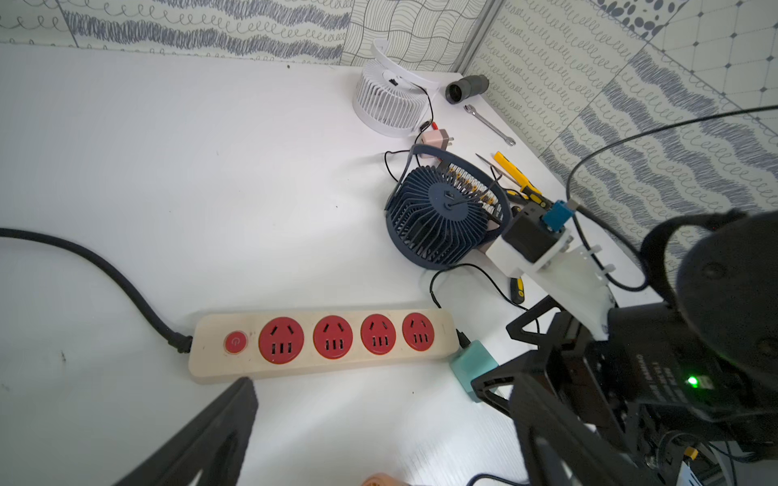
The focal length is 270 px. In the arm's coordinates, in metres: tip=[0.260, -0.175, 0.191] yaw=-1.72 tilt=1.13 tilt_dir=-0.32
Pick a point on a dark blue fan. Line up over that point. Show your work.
Dark blue fan: at (444, 203)
Spot straight below the gripper: (313, 427)
Gap right in the picture ≈ 0.126 m
Gap up in the picture ≈ 0.228 m
Picture right, in the arm's axes = (cos(yaw), sin(yaw)) = (cos(-1.72), sin(-1.72)) = (-0.149, -0.989)
Picture up, in the arm's axes = (-sin(yaw), cos(yaw)) = (0.989, -0.149)
Move = gap right × picture right + gap up × picture up = 0.126 × (-0.149, -0.989) + 0.228 × (0.989, -0.149) = (0.207, -0.159) m
New position = tip + move = (0.260, -0.175) + (0.207, -0.159) = (0.467, -0.334) m
Length of the move = √(0.207² + (-0.159)²) = 0.261 m
Lined up already (within 0.02 m)? 0.261 ≥ 0.02, so no
